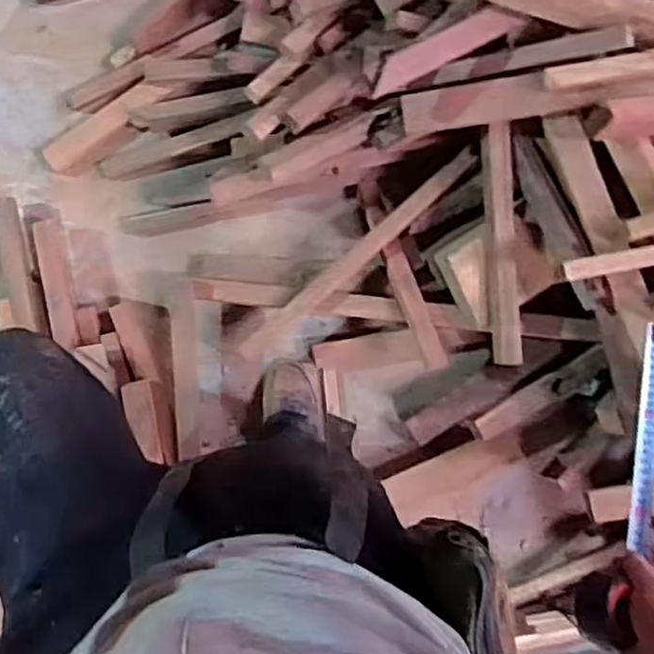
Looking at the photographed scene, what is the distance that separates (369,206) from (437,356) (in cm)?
29.9

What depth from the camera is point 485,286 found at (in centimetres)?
120.3

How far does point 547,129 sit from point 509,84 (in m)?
0.108

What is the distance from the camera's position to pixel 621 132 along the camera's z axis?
1084 mm

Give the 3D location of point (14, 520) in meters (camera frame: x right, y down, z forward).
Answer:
(-0.275, 0.166, 0.577)

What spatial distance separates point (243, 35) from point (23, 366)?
80.0 centimetres

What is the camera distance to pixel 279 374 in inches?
51.57

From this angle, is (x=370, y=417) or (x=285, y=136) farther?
(x=370, y=417)

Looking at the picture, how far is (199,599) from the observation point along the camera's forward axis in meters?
0.390

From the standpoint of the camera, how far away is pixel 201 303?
1253 millimetres

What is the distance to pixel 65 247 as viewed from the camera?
1251 millimetres

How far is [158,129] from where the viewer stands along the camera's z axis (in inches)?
48.12

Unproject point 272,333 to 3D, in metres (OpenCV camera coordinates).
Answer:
(-0.113, 0.005, 1.284)

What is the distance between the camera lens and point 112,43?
4.024 feet

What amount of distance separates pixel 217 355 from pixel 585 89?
29.03 inches

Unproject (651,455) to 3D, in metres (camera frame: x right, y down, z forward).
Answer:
(0.304, 0.119, 0.760)

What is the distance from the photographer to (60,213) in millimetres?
1240

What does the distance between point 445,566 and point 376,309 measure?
0.754 metres

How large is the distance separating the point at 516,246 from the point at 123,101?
2.395 ft
